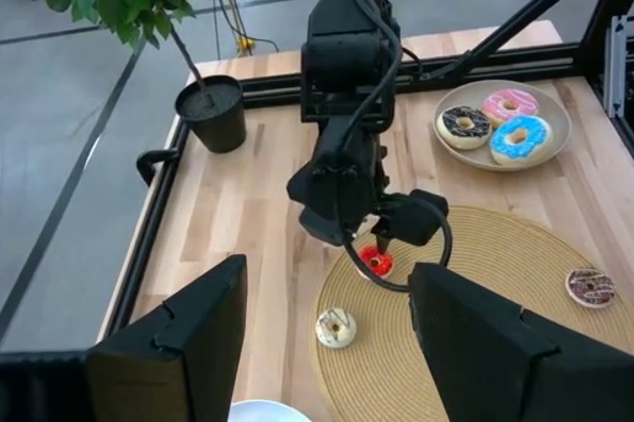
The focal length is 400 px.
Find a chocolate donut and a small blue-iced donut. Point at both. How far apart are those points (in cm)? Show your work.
Chocolate donut: pixel (462, 122), depth ≈ 62.5 cm
Small blue-iced donut: pixel (520, 140), depth ≈ 57.1 cm
Offset across the image ≈ 7.2 cm
Depth offset = 62.5 - 57.1 = 5.4 cm
Straight-line distance = √(offset across the image² + depth offset²) = √(7.2² + 5.4²) = 9.0 cm
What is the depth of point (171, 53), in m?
2.703
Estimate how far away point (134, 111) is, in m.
2.391
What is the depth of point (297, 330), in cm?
51.1
